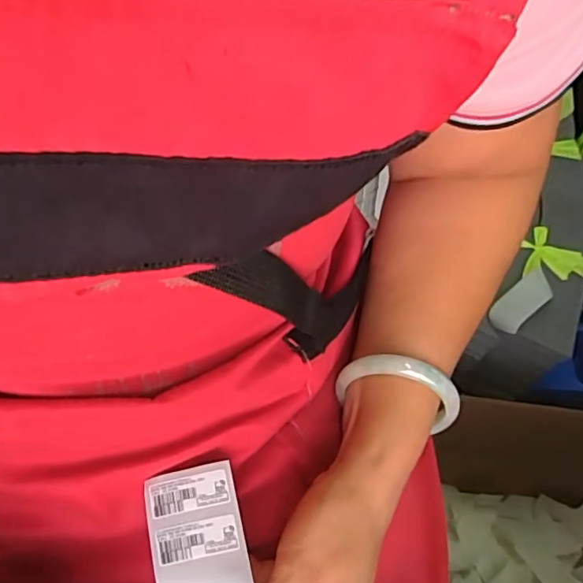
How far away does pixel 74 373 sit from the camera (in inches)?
9.36

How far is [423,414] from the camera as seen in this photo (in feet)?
0.99

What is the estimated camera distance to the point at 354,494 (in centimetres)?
26.4

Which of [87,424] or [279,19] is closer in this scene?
[279,19]

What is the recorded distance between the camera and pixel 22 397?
0.23 m

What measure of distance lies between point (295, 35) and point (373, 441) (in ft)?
0.64

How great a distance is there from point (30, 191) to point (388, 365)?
208 mm

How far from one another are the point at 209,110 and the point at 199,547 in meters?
0.21

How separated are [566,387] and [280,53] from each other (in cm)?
103.0

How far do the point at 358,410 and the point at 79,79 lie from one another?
0.22m

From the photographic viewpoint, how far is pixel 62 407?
0.23 m

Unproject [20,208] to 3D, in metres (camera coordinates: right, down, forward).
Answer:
(-0.089, -0.026, 0.173)

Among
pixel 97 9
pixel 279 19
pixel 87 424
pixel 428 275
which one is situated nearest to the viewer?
pixel 97 9

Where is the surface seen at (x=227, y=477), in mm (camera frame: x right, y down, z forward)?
(-37, 105, 284)

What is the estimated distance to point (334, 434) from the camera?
33.6 centimetres

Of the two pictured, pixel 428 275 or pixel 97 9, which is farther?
pixel 428 275

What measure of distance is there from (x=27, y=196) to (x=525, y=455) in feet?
3.51

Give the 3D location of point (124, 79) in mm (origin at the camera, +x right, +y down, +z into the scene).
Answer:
(-52, -61, 170)

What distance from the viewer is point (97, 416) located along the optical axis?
240 mm

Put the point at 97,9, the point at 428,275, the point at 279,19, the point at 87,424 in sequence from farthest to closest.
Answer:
the point at 428,275
the point at 87,424
the point at 279,19
the point at 97,9

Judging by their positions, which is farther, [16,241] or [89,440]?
[89,440]

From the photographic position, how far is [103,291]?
8.62 inches

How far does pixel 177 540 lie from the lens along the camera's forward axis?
266 mm
